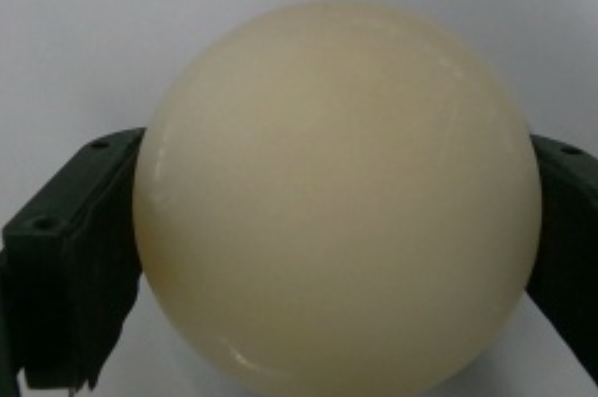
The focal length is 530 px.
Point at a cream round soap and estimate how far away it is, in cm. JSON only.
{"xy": [336, 192], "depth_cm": 7.6}
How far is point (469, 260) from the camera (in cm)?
7.6
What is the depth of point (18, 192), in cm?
12.2
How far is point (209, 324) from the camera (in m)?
0.078
